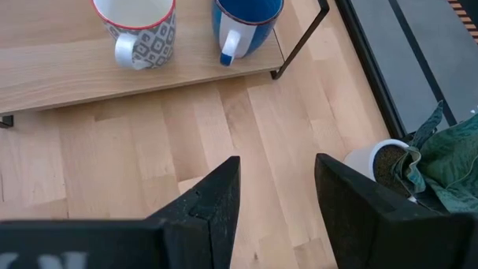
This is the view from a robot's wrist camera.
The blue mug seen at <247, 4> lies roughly 30.1 centimeters from the fingertips.
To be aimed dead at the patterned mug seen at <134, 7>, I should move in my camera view up.
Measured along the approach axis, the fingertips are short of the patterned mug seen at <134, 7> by 20.7 centimeters.
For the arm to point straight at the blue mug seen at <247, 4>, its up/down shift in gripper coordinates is 8.8 centimeters up.
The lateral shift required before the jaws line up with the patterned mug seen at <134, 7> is 14.0 centimeters to the left.
